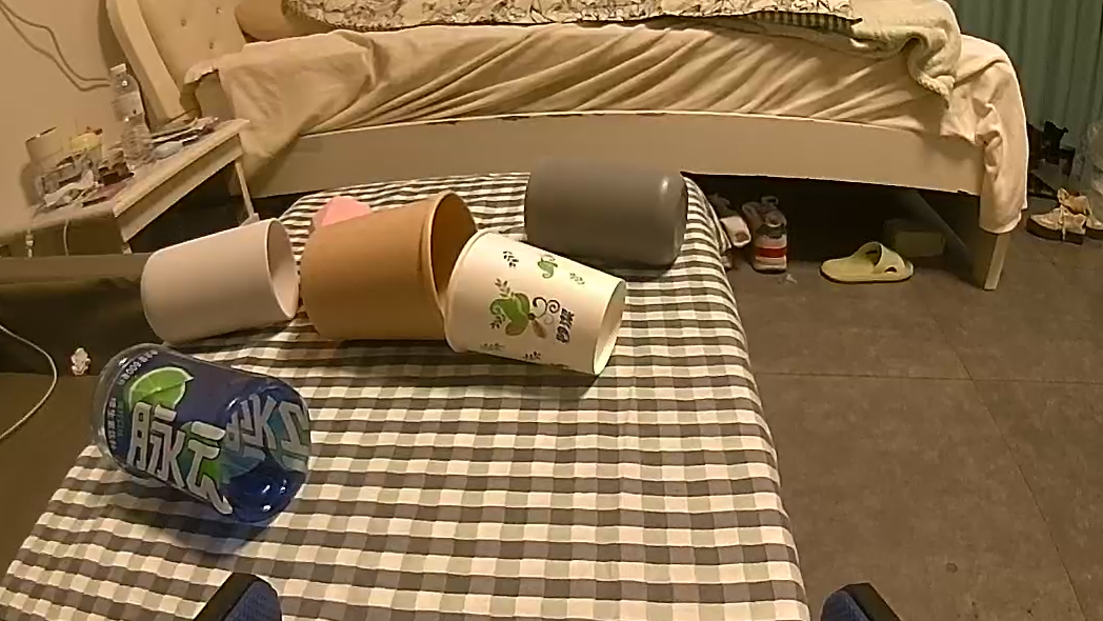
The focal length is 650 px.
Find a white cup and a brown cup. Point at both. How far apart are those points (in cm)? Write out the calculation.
White cup: pixel (521, 302), depth ≈ 32.5 cm
Brown cup: pixel (375, 274), depth ≈ 34.0 cm
Gap across the image ≈ 8.3 cm
Depth gap = 34.0 - 32.5 = 1.5 cm
Total distance = √(gap across the image² + depth gap²) = √(8.3² + 1.5²) = 8.4 cm
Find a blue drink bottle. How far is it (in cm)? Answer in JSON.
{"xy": [223, 435], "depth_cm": 24.4}
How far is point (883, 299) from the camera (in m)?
1.351
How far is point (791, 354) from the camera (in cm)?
121.3
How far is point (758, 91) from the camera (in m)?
1.197
